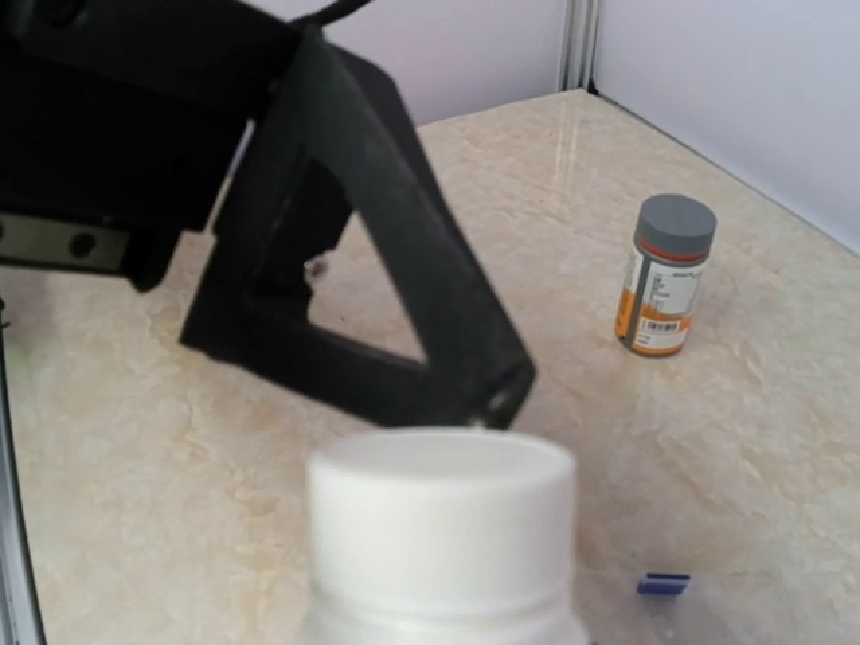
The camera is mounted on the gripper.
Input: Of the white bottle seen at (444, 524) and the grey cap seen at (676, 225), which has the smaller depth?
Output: white bottle
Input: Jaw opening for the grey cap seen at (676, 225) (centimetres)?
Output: 4.9
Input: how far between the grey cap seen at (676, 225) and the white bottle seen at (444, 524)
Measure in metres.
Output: 0.404
